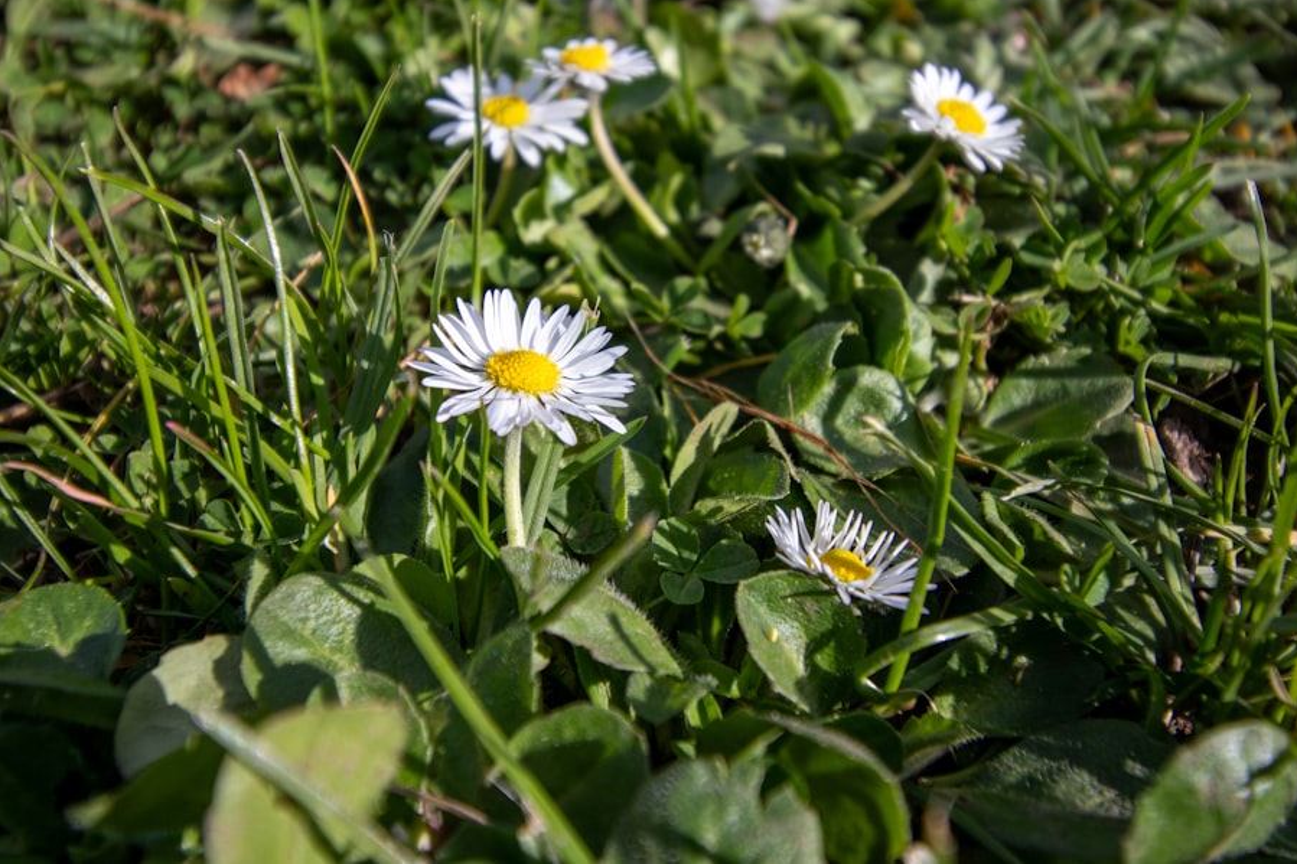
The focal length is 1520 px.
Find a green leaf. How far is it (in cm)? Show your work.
Position in the image: (326, 642)
Endpoints: (244, 644), (449, 639)
Apparent size = √((449 - 244)² + (644 - 639)²) = 205 px
Actual size ≈ 1.9 cm
Distance from the camera = focal length × actual size / apparent size = 1520 × 1.9 / 205 = 14.1 cm
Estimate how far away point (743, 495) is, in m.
0.157
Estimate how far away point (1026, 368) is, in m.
0.179
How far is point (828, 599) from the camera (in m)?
0.147
